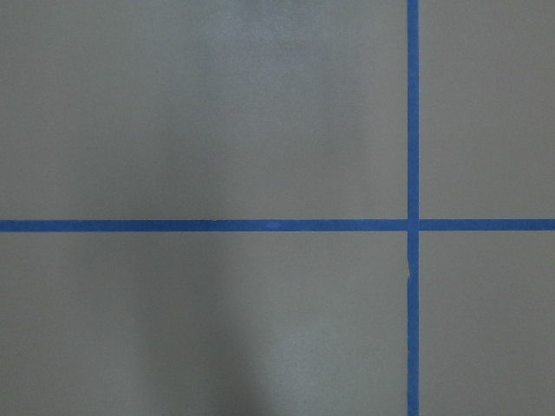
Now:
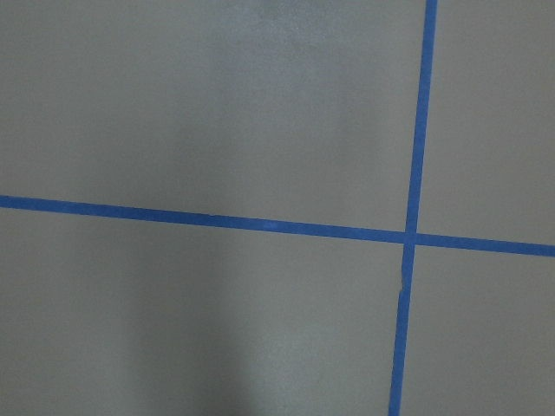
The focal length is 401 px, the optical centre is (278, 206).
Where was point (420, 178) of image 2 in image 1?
[417, 164]
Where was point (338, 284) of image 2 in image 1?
[346, 277]
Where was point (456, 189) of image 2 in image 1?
[454, 172]
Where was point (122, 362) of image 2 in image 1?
[140, 374]
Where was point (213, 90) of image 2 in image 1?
[204, 97]
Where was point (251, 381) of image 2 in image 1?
[268, 381]
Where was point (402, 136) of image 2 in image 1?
[396, 124]
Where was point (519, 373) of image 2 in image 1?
[534, 349]
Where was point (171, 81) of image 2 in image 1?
[162, 92]
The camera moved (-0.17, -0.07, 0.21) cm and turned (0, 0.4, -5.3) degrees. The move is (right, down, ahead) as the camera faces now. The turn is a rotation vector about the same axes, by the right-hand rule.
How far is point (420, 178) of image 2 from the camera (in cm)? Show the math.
Match in image 1: (417, 164)
Lens distortion: small
Without the rotation = (417, 164) rotated by (0, -0.4, 5.3) degrees = (417, 177)
Shift in x = 417 - 420 = -3 px, too small to triangulate
Estimated depth ≈ 34.5 cm
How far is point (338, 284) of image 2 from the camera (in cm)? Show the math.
Match in image 1: (346, 277)
Lens distortion: small
Without the rotation = (346, 277) rotated by (0, -0.4, 5.3) degrees = (336, 283)
Shift in x = 336 - 338 = -2 px, too small to triangulate
Estimated depth ≈ 34.2 cm
